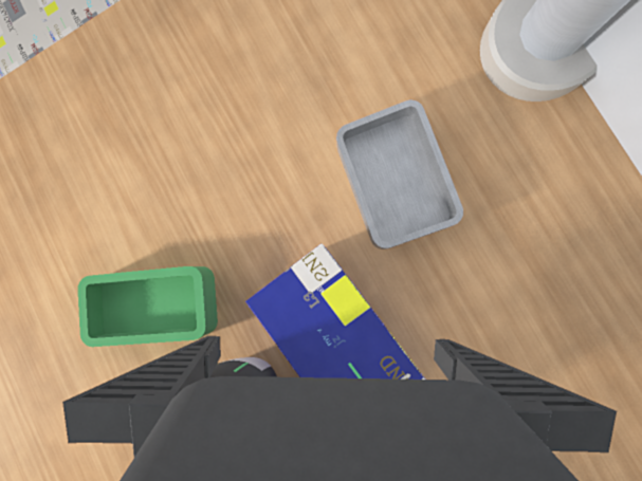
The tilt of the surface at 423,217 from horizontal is 0°.
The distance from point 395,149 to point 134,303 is 10.4 inches.
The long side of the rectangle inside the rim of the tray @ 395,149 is 3.7 inches.
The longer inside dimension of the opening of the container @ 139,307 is 3.8 inches.
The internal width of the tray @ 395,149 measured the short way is 2.4 inches.
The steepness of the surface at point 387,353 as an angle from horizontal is 0°.
